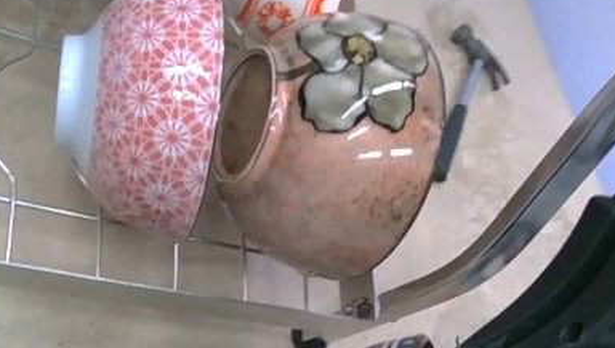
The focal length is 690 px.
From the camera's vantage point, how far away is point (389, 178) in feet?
0.930

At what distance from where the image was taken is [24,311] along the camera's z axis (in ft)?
1.052

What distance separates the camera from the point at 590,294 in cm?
22.2

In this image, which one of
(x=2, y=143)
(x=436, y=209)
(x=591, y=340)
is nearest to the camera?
(x=591, y=340)

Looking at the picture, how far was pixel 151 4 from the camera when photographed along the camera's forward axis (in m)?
0.269

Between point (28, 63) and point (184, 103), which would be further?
point (28, 63)

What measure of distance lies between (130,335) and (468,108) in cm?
37.0

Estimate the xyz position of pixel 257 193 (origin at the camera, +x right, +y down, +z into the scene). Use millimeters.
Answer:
(-22, 9, 298)

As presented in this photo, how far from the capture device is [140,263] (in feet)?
1.197

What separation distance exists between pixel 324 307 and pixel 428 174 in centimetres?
16.6

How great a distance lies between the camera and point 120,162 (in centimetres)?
26.2

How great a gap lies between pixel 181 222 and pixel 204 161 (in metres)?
0.033

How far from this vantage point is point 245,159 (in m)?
0.300

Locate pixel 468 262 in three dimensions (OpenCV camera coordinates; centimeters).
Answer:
(7.3, 4.0, 31.0)

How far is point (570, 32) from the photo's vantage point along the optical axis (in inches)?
28.81

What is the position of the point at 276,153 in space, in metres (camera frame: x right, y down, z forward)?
(-0.013, -0.008, 0.289)

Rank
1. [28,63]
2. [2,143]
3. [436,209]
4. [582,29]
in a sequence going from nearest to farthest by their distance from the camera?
[2,143]
[28,63]
[436,209]
[582,29]

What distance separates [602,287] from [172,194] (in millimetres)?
158

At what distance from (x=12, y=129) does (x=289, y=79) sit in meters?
0.155

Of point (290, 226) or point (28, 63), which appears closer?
point (290, 226)

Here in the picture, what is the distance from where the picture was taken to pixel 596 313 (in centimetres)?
21.5

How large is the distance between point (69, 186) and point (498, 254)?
218 mm

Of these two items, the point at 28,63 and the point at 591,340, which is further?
the point at 28,63
